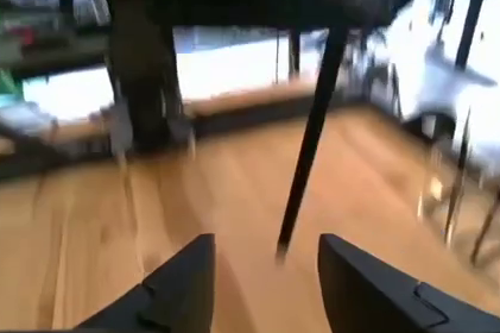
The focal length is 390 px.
my fingertips and the thin dark rod at (x=339, y=33), less than 0.05 m apart? (yes/no)

No

